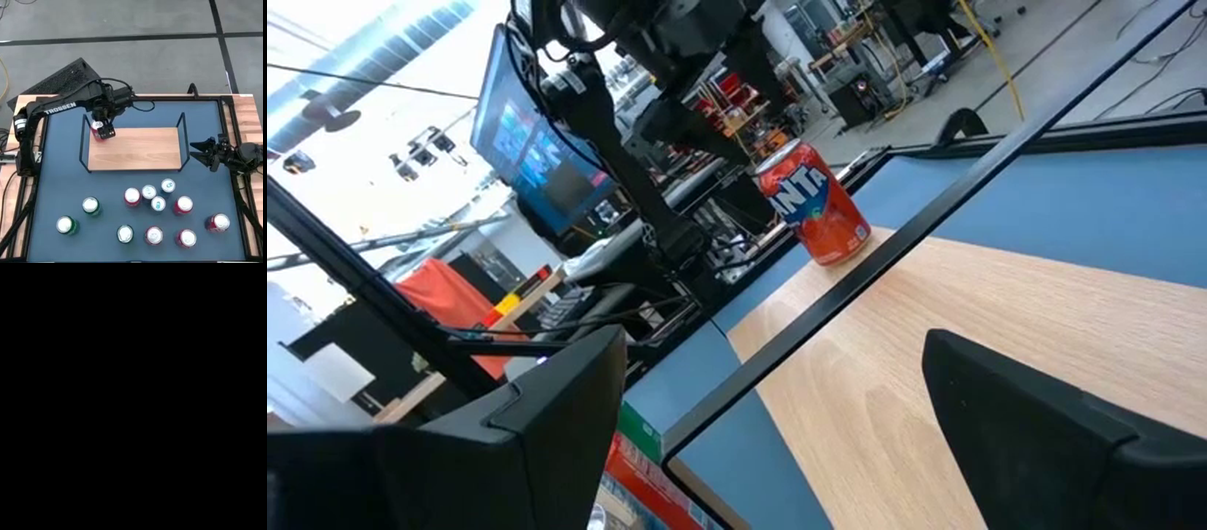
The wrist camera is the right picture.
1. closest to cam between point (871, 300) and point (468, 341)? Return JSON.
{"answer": "point (871, 300)"}
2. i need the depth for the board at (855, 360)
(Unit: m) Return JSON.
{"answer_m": 0.31}
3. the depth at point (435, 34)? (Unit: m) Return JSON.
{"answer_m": 3.46}
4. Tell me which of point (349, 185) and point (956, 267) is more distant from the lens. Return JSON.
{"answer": "point (349, 185)"}
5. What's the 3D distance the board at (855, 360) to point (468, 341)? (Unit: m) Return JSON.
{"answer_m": 0.62}
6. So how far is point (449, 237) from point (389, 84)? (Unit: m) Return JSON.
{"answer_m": 1.20}
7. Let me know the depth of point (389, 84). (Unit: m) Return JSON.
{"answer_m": 3.51}
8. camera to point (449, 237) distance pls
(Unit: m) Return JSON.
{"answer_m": 3.70}
